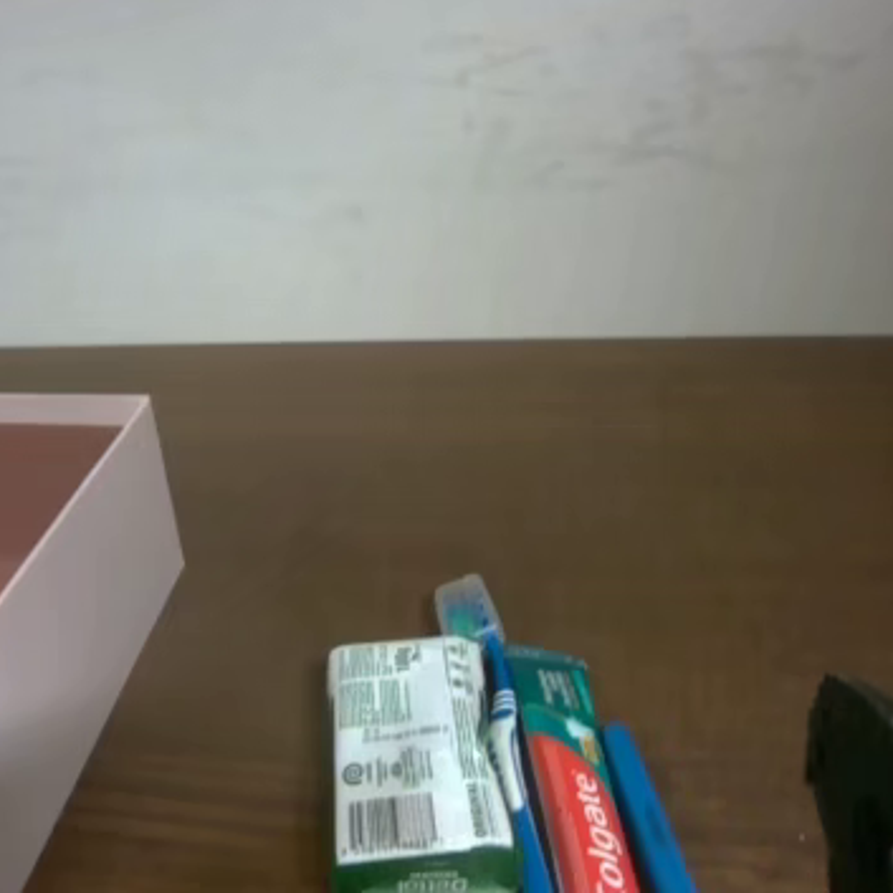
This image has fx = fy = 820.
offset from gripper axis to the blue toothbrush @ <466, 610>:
Right by 1.8 inches, down by 5.5 inches
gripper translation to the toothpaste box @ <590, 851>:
Right by 2.7 inches, down by 5.6 inches, forward by 3.8 inches
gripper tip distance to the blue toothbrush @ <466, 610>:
10.2 inches
